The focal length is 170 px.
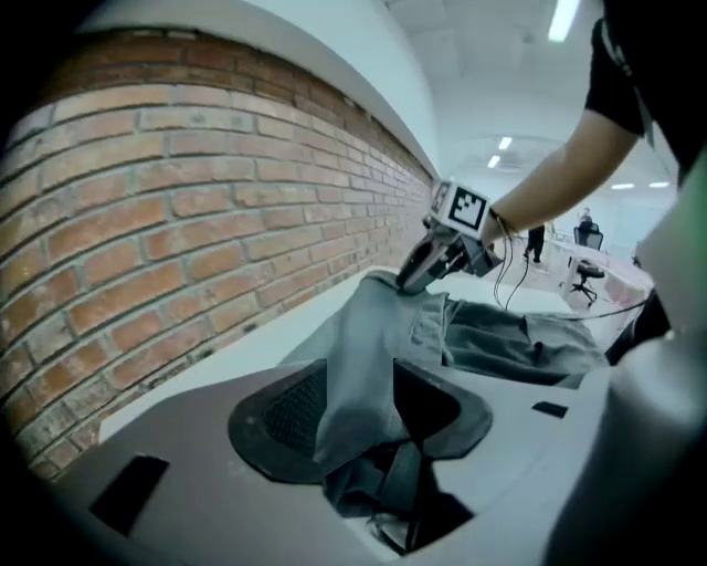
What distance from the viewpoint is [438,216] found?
216 millimetres

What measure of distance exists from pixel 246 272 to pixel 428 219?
1.220 ft

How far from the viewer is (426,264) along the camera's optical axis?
249 mm

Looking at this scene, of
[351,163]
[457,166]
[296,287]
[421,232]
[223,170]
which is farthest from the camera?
[457,166]

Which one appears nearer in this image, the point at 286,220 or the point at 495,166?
the point at 286,220

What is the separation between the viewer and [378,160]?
0.730m

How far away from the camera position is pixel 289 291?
0.426 metres

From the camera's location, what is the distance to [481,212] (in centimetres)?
19.0

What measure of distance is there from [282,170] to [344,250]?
0.330m

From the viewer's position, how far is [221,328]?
281 mm

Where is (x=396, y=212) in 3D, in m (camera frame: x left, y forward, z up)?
(-0.238, 0.987, 0.428)

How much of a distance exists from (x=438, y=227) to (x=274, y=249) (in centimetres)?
35.0

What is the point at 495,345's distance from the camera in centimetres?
18.5

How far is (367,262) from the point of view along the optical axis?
0.758 meters

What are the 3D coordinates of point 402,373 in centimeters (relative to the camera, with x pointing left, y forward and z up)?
(-2.4, 8.2, -5.0)

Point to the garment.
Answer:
(363,343)

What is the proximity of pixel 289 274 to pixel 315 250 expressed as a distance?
4.38 inches

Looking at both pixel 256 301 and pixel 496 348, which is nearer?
pixel 496 348
